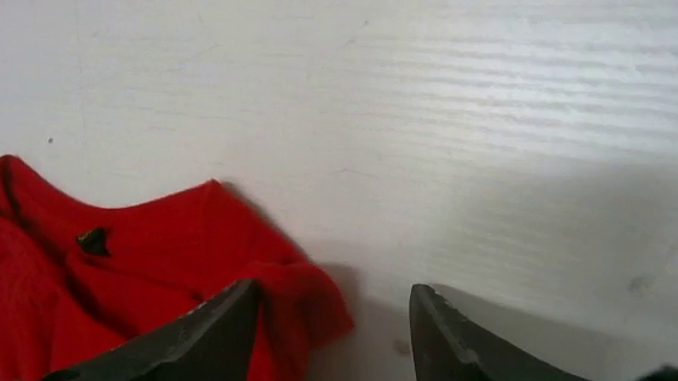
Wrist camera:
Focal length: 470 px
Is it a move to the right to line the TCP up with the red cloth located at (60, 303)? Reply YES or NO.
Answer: NO.
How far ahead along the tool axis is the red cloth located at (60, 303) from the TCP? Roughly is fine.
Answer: Looks like 0.04 meters.
